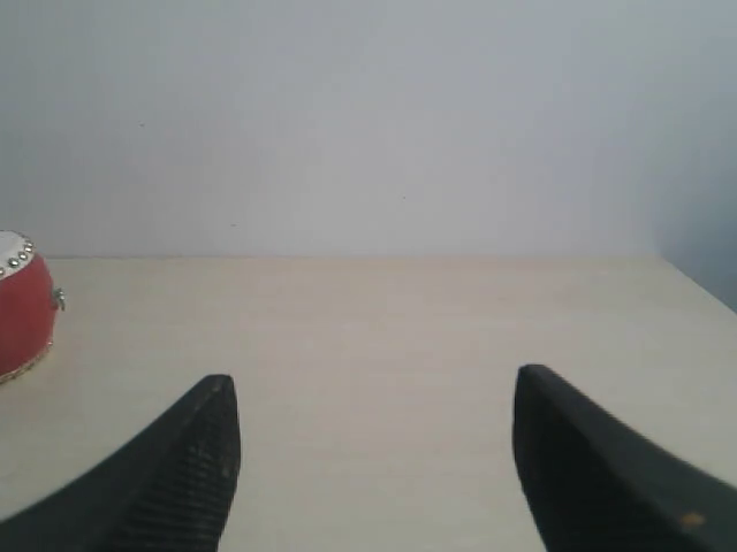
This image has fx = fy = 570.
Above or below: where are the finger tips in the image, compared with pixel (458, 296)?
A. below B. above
A
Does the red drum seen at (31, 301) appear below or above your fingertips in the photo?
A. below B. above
B
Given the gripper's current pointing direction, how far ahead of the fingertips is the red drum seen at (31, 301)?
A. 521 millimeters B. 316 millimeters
B
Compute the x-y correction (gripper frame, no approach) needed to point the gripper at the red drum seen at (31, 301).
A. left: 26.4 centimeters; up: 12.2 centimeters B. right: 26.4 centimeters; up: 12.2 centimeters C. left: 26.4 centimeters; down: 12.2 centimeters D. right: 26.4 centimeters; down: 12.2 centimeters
C
